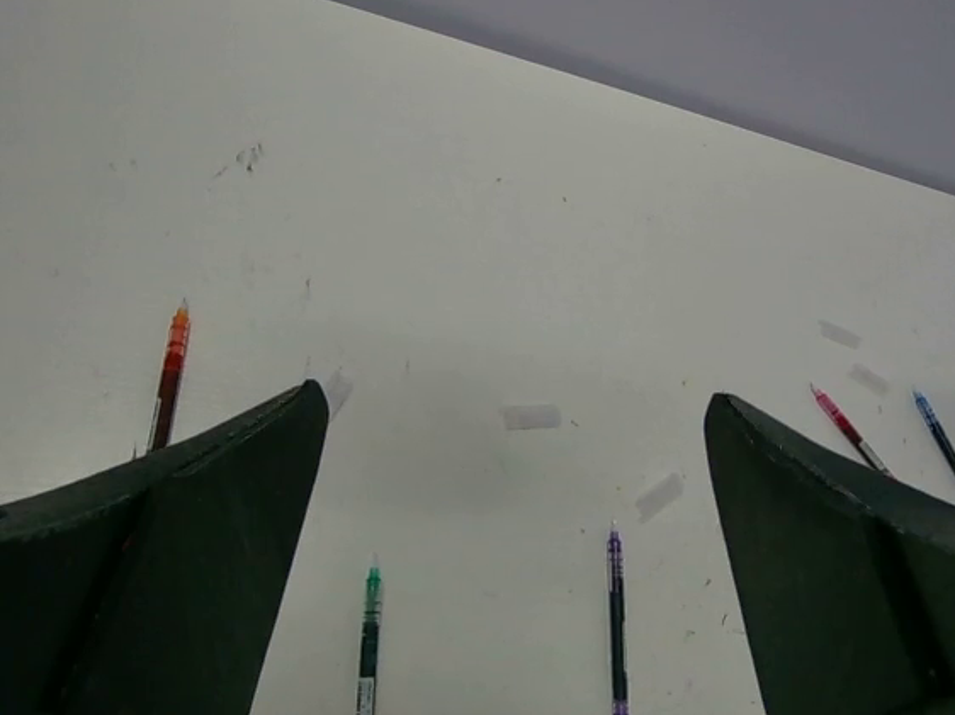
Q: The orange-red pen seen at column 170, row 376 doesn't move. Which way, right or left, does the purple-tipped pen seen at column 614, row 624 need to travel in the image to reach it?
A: left
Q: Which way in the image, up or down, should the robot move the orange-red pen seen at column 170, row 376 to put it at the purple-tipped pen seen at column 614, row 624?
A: down
